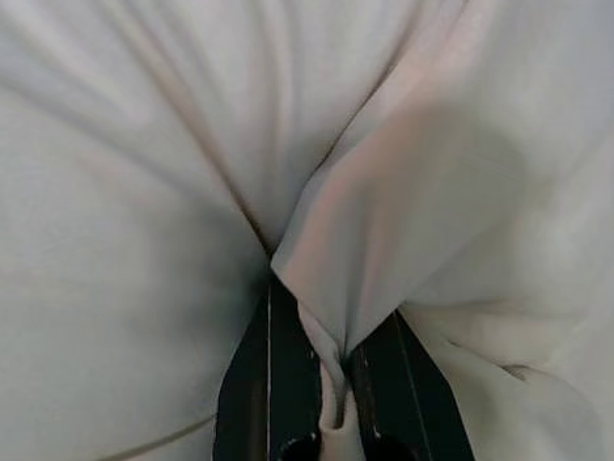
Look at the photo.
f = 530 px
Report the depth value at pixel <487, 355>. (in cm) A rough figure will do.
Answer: Around 11 centimeters.
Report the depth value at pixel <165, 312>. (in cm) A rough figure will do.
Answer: Around 8 centimeters.
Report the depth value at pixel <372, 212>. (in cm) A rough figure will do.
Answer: Around 8 centimeters.
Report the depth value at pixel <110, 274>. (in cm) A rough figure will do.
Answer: Around 8 centimeters.
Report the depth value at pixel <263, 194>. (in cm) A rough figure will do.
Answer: Around 9 centimeters.
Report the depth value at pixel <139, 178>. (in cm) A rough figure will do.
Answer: Around 8 centimeters.
